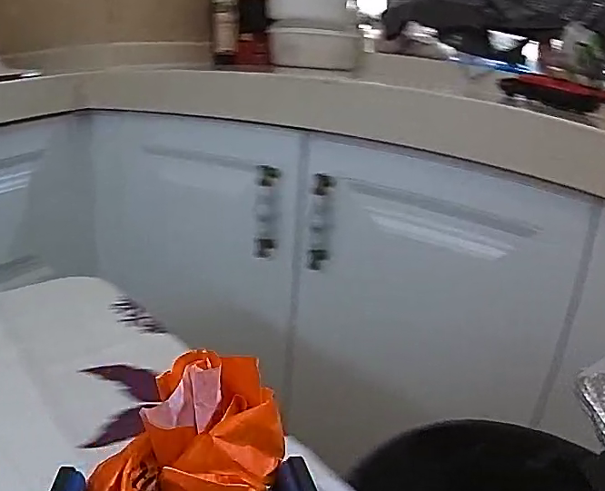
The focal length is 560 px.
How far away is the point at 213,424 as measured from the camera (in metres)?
0.111

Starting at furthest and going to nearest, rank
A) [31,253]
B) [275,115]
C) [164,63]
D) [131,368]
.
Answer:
[164,63], [31,253], [275,115], [131,368]

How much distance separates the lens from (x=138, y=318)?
0.415 metres

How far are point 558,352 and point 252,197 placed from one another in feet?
1.358

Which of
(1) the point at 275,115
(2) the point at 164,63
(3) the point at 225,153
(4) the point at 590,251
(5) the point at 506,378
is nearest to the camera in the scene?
(4) the point at 590,251

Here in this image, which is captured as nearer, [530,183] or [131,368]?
[131,368]

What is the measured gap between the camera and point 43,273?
827 mm

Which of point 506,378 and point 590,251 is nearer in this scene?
point 590,251

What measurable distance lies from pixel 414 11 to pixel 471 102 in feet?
1.948

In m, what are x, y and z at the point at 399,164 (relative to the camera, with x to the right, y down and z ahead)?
(0.107, -0.089, 0.600)

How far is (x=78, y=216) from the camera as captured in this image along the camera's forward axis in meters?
0.870

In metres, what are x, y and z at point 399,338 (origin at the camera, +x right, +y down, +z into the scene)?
(0.118, 0.108, 0.657)

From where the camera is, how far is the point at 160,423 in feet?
0.349

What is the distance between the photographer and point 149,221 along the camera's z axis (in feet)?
2.718

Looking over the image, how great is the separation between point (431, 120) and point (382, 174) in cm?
9.5

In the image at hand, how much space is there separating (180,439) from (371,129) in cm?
51.4

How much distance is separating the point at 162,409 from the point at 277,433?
0.084 feet

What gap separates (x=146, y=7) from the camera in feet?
3.162

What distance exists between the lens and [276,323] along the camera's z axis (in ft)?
2.454

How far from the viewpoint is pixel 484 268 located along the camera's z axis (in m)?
0.580

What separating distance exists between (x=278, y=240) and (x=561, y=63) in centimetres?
66.6

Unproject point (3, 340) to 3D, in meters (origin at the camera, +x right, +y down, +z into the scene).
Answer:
(-0.219, 0.066, 0.363)

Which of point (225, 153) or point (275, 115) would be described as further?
point (225, 153)
